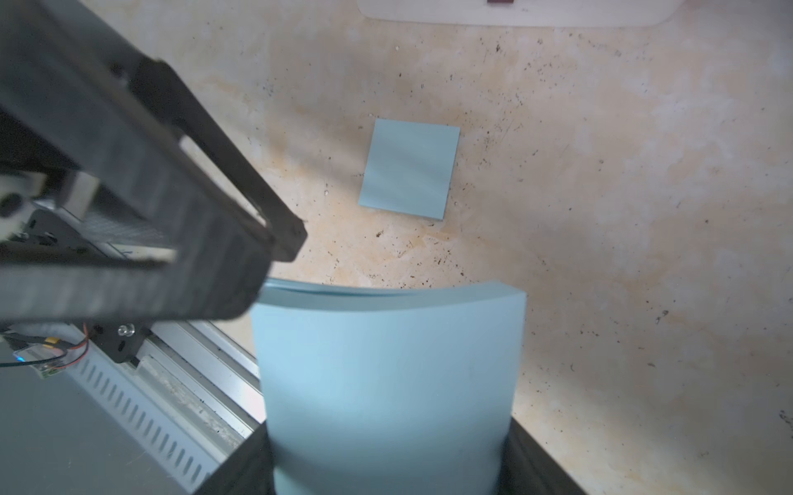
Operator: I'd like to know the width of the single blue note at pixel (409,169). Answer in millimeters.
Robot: 76
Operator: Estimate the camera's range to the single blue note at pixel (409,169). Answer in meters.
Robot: 0.242
